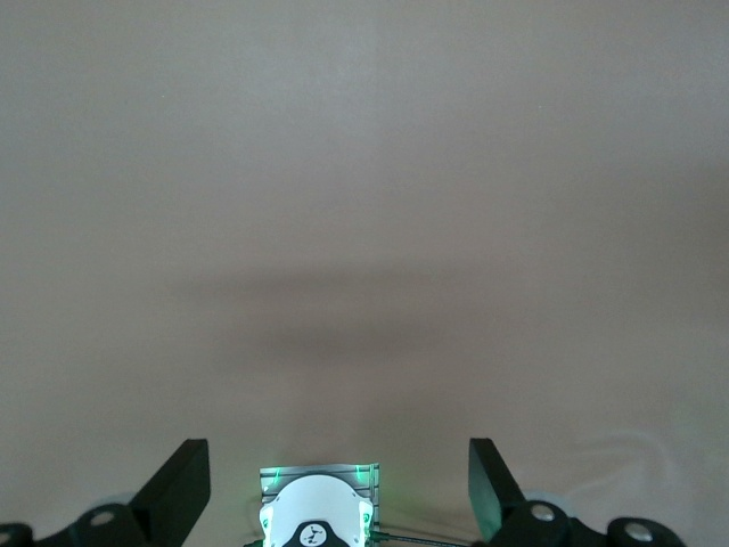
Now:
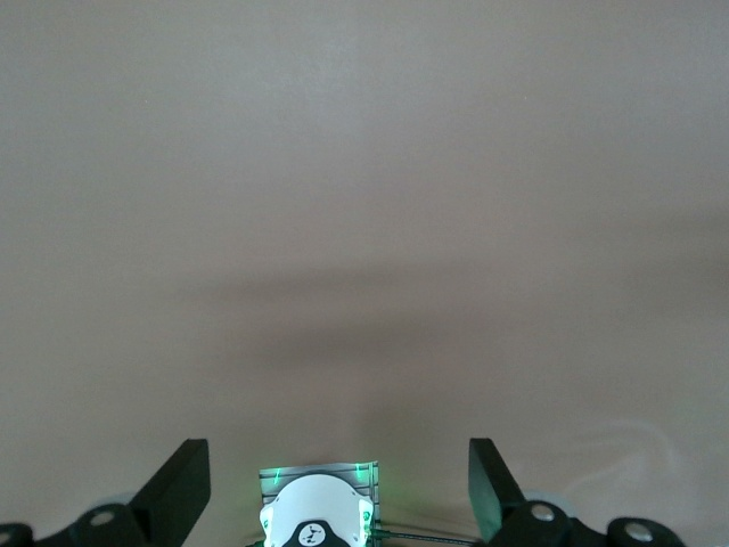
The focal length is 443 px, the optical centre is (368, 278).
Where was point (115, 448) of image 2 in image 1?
[116, 443]
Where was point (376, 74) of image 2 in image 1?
[393, 77]
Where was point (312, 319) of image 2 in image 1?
[320, 319]
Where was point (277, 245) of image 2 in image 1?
[287, 244]
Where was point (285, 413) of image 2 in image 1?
[288, 412]
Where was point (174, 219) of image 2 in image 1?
[186, 214]
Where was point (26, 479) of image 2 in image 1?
[25, 471]
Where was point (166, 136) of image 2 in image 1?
[181, 131]
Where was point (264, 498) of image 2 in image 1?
[264, 497]
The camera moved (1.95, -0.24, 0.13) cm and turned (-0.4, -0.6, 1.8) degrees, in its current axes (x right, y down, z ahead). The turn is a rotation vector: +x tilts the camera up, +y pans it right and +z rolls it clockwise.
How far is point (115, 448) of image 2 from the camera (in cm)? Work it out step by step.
In image 1: (116, 443)
Lens distortion: small
Corrected for the turn = (116, 443) rotated by (0.4, 0.6, -1.8) degrees = (128, 446)
Disparity in x = 128 - 115 = 13 px
Pixels from centre = 128 - 368 = -240 px
Depth = (focal length * move right - pixels from centre * move ahead) / disparity = (443 * 1.95 - (-240) * 0.13) / 13 = (863.85 - (-31.2)) / 13 = 895.05 / 13 = 68.8 cm
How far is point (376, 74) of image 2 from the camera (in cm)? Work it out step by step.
In image 1: (393, 77)
Lens distortion: small
Corrected for the turn = (393, 77) rotated by (0.4, 0.6, -1.8) degrees = (391, 72)
Disparity in x = 391 - 376 = 15 px
Pixels from centre = 391 - 368 = 23 px
Depth = (focal length * move right - pixels from centre * move ahead) / disparity = (443 * 1.95 - 23 * 0.13) / 15 = (863.85 - 2.99) / 15 = 860.86 / 15 = 57.4 cm
